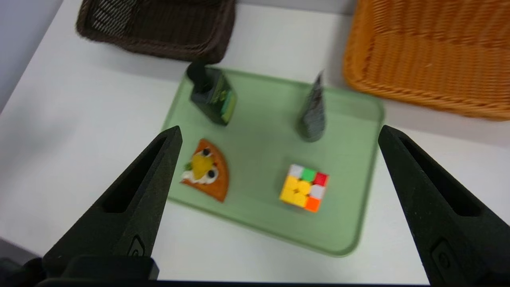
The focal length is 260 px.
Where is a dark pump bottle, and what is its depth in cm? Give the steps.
Pixel: (213, 96)
Endpoints: (196, 106), (225, 78)
Apparent span = √((225 - 196)² + (106 - 78)²) = 40 px
Actual span ≈ 6.2 cm
Distance = focal length · actual span / apparent span = 260 · 6.2 / 40 = 40.3 cm
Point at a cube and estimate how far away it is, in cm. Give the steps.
Pixel: (305, 184)
Endpoints: (285, 181), (324, 194)
Apparent span = √((324 - 285)² + (194 - 181)²) = 41 px
Actual span ≈ 5.8 cm
Distance = focal length · actual span / apparent span = 260 · 5.8 / 41 = 36.8 cm
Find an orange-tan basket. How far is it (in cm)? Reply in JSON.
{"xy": [427, 59], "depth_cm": 44.1}
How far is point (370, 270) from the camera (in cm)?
37.4
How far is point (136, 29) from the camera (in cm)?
57.4
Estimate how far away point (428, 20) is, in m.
0.428
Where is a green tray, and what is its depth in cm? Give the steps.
Pixel: (261, 144)
Endpoints: (252, 227), (281, 79)
Apparent span = √((281 - 252)² + (227 - 79)²) = 151 px
Actual span ≈ 27.0 cm
Distance = focal length · actual span / apparent span = 260 · 27.0 / 151 = 46.5 cm
